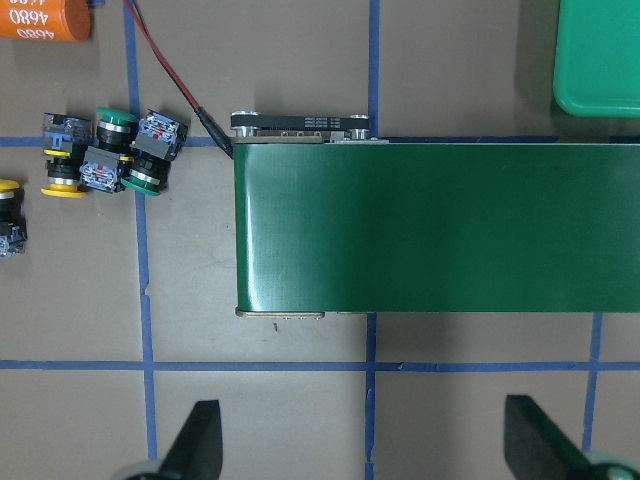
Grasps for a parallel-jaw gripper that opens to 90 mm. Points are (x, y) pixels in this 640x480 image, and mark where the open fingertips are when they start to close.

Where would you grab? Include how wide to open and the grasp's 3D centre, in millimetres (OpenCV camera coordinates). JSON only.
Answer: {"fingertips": [[119, 105], [120, 196]], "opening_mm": 90, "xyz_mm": [-203, -90, 464]}

